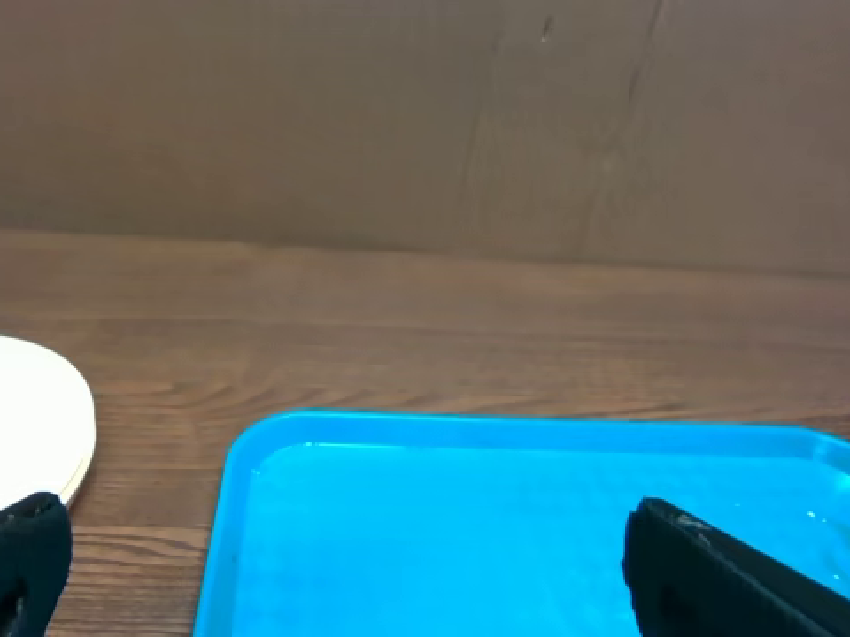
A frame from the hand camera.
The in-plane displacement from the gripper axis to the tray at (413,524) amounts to 0.035 metres to the right and 0.157 metres down.
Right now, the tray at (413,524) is 0.223 metres from the gripper tips.
